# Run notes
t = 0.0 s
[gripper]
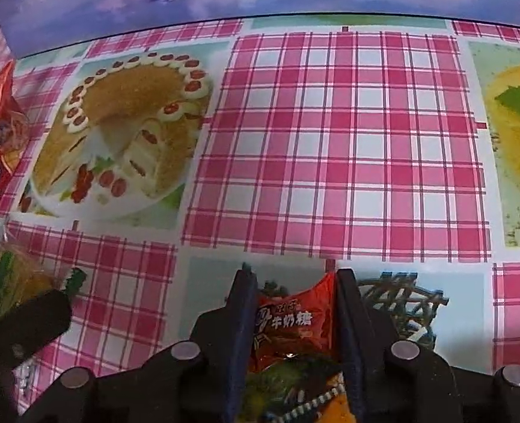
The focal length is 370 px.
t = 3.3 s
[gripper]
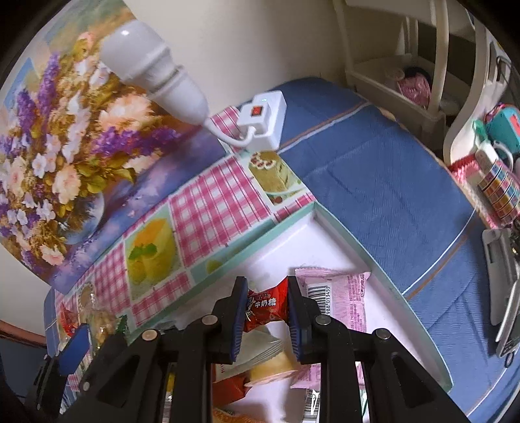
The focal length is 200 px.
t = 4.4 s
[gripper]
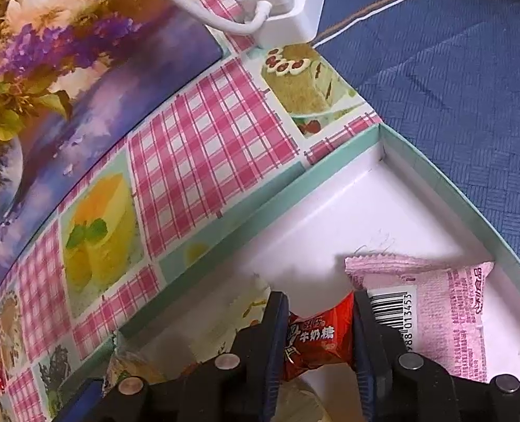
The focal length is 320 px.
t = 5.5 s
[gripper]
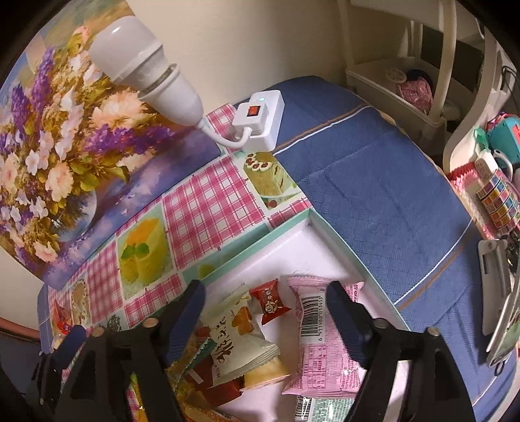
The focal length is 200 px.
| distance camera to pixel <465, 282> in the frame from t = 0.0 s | 4.5 in |
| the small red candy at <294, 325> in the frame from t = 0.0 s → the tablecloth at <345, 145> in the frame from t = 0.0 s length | 3.1 in |
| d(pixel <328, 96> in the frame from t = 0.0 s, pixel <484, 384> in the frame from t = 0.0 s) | 5.3 in |
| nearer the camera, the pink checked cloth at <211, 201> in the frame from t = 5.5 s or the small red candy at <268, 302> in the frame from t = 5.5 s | the small red candy |
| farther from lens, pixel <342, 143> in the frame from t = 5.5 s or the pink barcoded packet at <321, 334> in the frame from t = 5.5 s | pixel <342, 143> in the frame from t = 5.5 s |
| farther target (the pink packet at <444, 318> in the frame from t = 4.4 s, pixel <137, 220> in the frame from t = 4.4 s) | pixel <137, 220> in the frame from t = 4.4 s |
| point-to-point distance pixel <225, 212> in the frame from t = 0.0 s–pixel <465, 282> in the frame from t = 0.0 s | 3.8 in |
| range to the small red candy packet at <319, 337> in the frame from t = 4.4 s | 3.8 in |
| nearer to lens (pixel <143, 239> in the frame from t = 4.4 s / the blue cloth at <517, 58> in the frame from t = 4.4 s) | the blue cloth at <517, 58> in the frame from t = 4.4 s |
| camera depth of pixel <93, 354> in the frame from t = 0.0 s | 5.5 in |
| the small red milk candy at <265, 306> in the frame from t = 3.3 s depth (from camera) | 4.1 in |
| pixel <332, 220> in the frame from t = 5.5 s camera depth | 7.6 in |
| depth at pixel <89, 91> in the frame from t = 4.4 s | 9.2 in |
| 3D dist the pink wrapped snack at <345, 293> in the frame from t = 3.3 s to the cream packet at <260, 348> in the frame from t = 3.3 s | 2.9 in |
